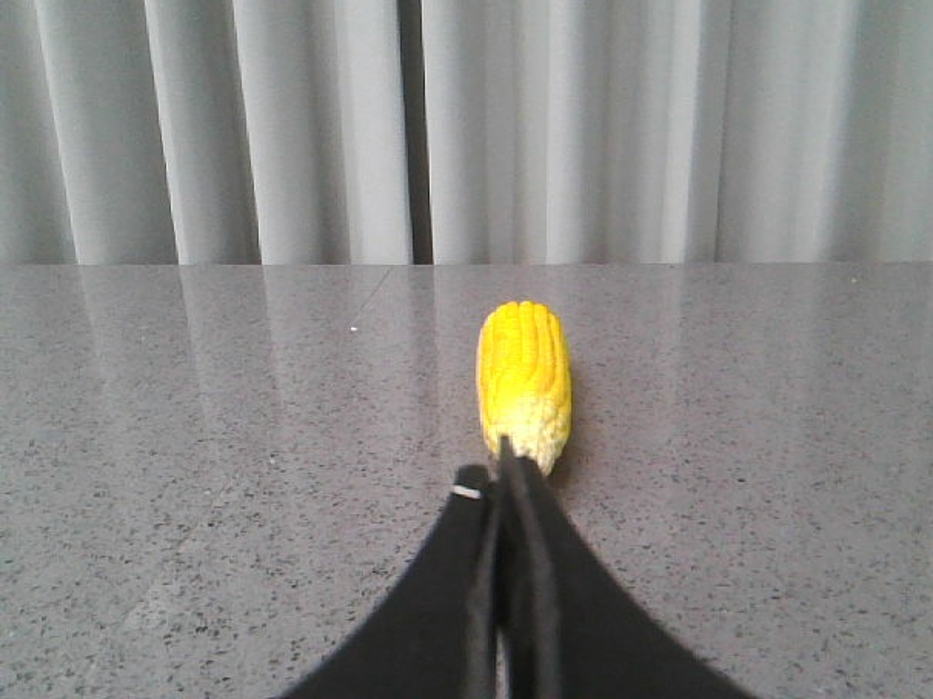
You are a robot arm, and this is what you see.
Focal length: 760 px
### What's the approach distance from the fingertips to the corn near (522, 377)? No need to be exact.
224 mm

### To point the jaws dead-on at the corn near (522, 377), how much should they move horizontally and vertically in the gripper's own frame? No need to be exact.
right by 12 mm, down by 83 mm

